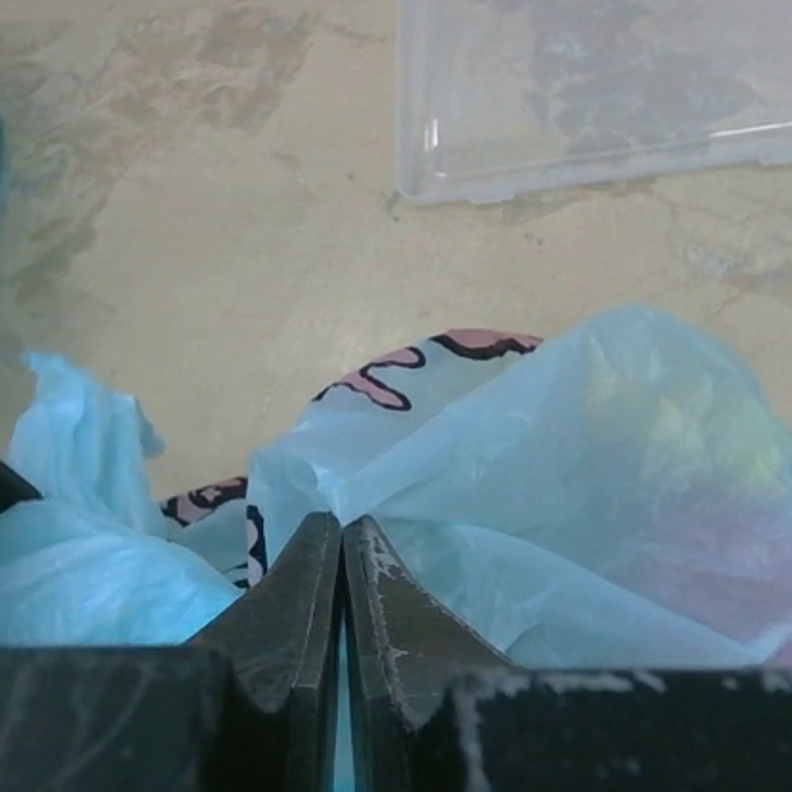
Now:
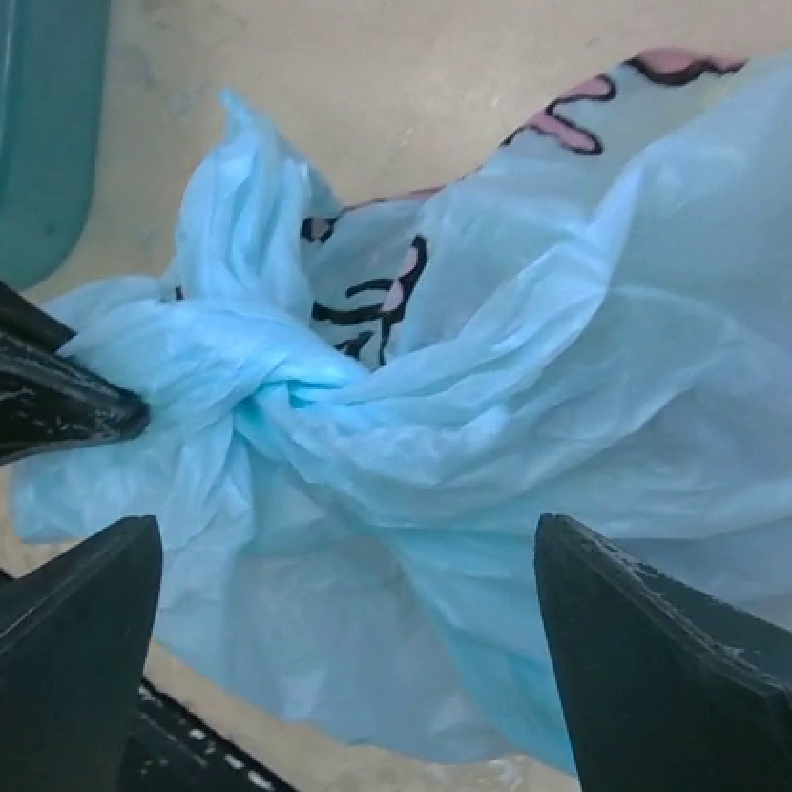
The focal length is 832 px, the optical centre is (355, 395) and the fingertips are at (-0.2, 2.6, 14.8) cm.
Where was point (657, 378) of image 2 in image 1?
[497, 614]
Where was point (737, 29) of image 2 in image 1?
[543, 298]
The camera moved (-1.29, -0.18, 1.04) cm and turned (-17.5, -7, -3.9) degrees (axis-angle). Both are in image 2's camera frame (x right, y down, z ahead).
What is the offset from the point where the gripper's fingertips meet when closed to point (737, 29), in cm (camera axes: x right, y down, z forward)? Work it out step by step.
Same point in image 1: (543, 298)
Lens distortion: too large to triangulate
Depth: about 29.2 cm
Right of the camera: about 13.6 cm
Down from the camera: about -13.0 cm
From the fingertips = (right, down, depth) - fingertips = (13.6, -13.0, 29.2) - (-0.2, 2.6, 14.8) = (13.8, -15.6, 14.4) cm
Between the fingers? no
